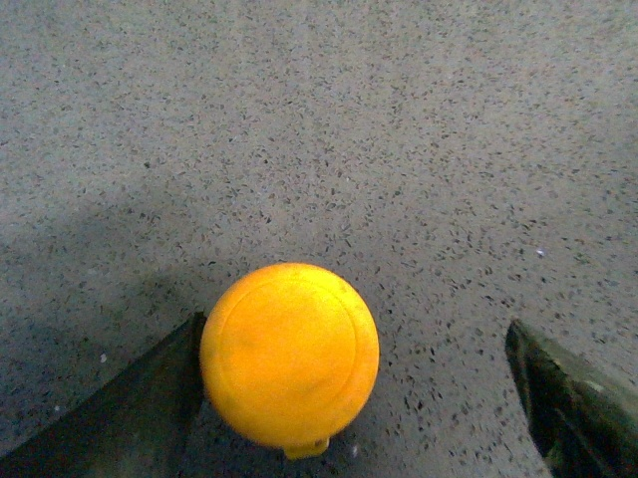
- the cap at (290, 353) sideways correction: 1.5cm to the left
